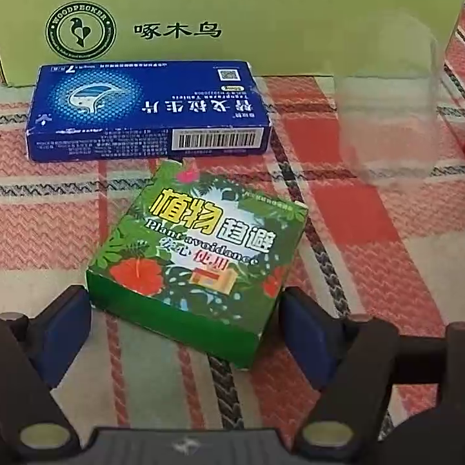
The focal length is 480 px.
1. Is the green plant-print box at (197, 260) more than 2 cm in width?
yes
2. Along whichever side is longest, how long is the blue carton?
roughly 10.7 cm
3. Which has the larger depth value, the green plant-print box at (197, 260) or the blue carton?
the blue carton
